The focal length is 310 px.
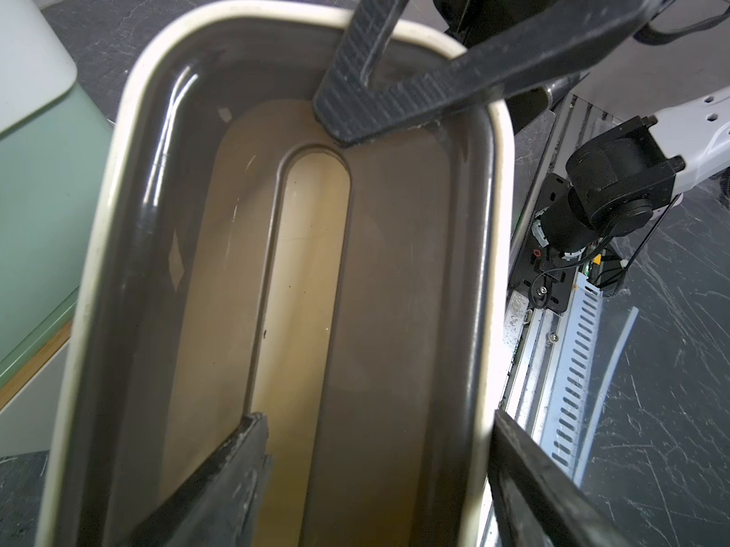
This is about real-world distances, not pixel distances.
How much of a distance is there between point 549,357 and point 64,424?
1.267 feet

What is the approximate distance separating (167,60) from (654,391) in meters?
0.50

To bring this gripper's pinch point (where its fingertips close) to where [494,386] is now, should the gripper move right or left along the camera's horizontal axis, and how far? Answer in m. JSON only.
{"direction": "right", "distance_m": 0.033}

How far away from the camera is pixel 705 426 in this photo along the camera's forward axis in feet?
1.10

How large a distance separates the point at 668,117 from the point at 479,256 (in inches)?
12.50

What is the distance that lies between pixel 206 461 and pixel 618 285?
0.49 m

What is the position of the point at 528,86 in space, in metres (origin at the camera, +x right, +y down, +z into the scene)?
(0.043, -0.046, 0.077)

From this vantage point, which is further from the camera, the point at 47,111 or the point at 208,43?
the point at 47,111

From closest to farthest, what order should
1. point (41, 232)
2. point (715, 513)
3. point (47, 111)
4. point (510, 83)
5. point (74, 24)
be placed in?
point (510, 83)
point (47, 111)
point (41, 232)
point (715, 513)
point (74, 24)

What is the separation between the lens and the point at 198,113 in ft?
0.30

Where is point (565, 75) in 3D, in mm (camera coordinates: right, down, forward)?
(52, -48, 75)

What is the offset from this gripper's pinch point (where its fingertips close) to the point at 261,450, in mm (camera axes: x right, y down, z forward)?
(-36, 4, 1)

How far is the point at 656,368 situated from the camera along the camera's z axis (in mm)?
354

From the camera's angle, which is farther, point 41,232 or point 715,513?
point 715,513

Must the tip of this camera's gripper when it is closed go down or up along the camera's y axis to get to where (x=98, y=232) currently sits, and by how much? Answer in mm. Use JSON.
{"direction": "up", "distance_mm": 57}

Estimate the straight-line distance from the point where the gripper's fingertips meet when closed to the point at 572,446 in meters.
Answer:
0.32

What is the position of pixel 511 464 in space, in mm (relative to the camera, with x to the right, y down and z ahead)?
(37, 45, 78)

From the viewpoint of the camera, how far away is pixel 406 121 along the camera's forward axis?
8.0 cm

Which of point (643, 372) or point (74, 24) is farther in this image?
point (74, 24)

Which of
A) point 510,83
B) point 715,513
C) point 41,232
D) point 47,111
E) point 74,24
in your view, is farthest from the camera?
point 74,24

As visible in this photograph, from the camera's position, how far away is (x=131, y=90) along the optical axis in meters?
0.08

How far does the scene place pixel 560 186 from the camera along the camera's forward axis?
1.436 feet

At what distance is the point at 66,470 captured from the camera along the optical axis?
0.08 metres

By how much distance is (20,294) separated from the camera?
174mm

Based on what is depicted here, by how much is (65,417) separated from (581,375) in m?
0.41

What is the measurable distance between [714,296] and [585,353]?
24.5cm

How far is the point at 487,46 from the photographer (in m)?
0.07
